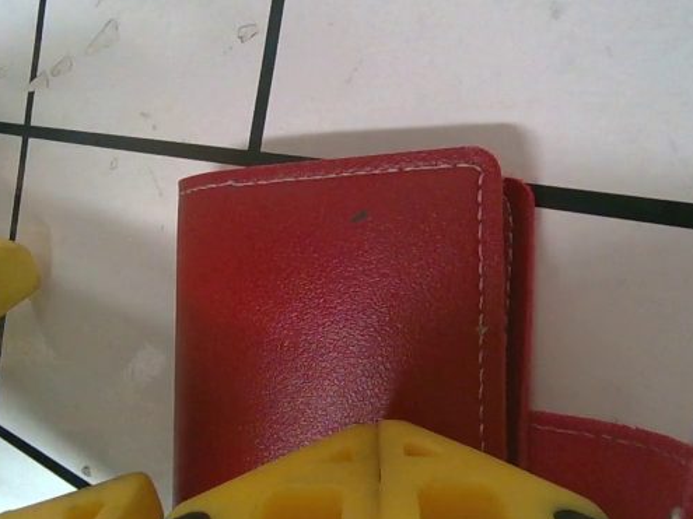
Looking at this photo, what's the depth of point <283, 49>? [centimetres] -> That's 12.7 centimetres.
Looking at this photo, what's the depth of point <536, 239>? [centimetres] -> Point <536, 239> sits about 9.6 centimetres away.
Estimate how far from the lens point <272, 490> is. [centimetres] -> The depth is 7.1 centimetres.
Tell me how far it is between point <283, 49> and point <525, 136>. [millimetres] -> Roughly 61 millimetres in a straight line.
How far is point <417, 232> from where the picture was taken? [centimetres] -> About 9.3 centimetres from the camera.
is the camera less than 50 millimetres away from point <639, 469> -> No.
